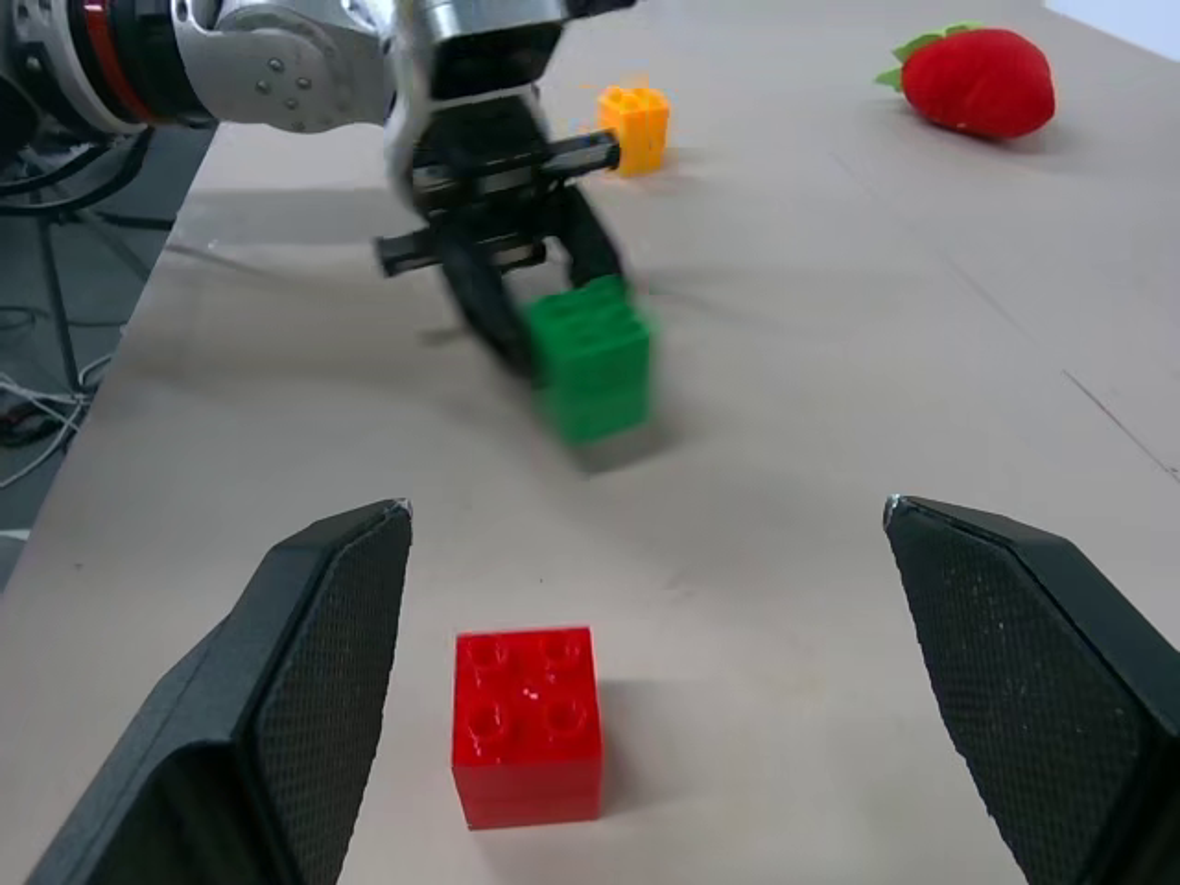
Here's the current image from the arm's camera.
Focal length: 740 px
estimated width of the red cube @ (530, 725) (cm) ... 3
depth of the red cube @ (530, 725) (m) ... 0.15
